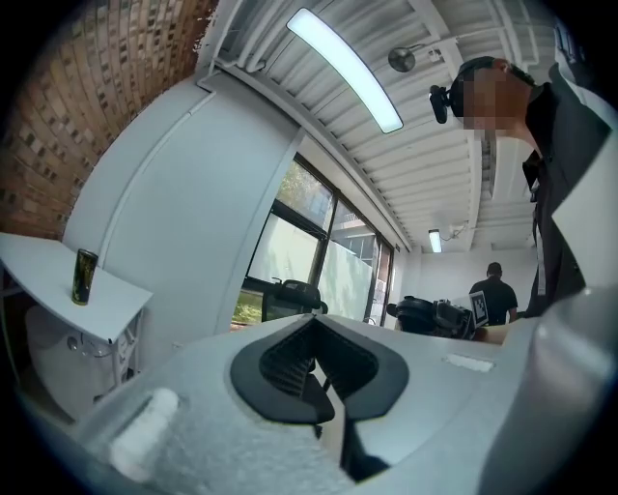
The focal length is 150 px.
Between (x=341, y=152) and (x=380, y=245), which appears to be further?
(x=380, y=245)

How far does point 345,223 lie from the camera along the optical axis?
232.4cm

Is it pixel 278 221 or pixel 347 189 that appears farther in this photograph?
pixel 347 189

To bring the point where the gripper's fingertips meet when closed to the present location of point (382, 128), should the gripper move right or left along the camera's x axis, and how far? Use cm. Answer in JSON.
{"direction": "right", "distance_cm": 61.6}

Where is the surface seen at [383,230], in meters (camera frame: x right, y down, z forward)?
(1.582, -0.266, 2.952)

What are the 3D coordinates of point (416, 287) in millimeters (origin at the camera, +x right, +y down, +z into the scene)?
(2520, 1066, 2944)

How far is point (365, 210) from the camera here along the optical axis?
8.196 feet

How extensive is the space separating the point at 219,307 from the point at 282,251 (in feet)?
2.85

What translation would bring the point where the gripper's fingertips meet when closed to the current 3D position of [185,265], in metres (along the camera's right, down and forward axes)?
(-0.799, 0.090, 0.644)

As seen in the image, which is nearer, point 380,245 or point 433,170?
point 433,170

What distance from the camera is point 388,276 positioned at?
3254mm

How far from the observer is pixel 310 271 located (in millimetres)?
1831

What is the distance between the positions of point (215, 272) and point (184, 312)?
13.56 inches

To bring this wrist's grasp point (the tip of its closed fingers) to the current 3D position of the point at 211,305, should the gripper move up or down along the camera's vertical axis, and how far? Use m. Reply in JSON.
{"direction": "down", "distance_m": 0.375}

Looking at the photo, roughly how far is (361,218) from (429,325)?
2.60 meters

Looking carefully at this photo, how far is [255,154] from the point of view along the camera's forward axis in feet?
3.57

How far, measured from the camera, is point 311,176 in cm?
190.5

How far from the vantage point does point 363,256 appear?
8.741ft

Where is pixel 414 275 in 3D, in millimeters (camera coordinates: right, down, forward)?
(2543, 788, 3082)

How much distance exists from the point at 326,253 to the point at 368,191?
117.9 centimetres

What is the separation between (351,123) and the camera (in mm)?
1410

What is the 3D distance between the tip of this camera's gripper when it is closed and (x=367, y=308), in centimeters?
308.2

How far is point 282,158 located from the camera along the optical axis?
126.0cm

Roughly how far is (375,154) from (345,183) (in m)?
0.59

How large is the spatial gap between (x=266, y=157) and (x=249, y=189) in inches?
14.69

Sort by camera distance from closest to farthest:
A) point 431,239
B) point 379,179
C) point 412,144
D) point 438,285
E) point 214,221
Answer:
point 214,221
point 412,144
point 379,179
point 431,239
point 438,285

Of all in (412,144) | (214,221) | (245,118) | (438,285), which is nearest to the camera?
(214,221)
